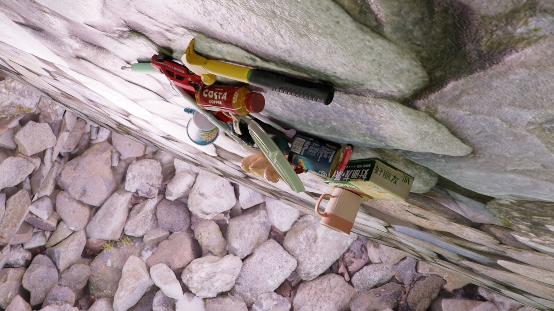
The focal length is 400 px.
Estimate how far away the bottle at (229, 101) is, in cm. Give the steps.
Edges: (195, 97), (264, 102)
True span across the view ~ 14.6 cm
Span in pixels = sqrt((264 - 195)**2 + (102 - 97)**2) = 69 px
Distance from the camera = focal length * true span / span in pixels = 400 * 14.6 / 69 = 84.6 cm
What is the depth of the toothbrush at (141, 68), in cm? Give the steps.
Edges: (121, 69), (156, 69)
True span across the view ~ 8.3 cm
Span in pixels = 156 - 121 = 35 px
Distance from the camera = focal length * true span / span in pixels = 400 * 8.3 / 35 = 94.9 cm
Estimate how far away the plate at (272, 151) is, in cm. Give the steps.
Edges: (249, 122), (302, 192)
True span across the view ~ 22.5 cm
Span in pixels = sqrt((302 - 249)**2 + (192 - 122)**2) = 88 px
Distance from the camera = focal length * true span / span in pixels = 400 * 22.5 / 88 = 102.3 cm
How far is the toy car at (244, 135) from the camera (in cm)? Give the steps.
Edges: (234, 132), (253, 146)
True span across the view ~ 6.5 cm
Span in pixels = sqrt((253 - 234)**2 + (146 - 132)**2) = 24 px
Distance from the camera = focal length * true span / span in pixels = 400 * 6.5 / 24 = 108.3 cm
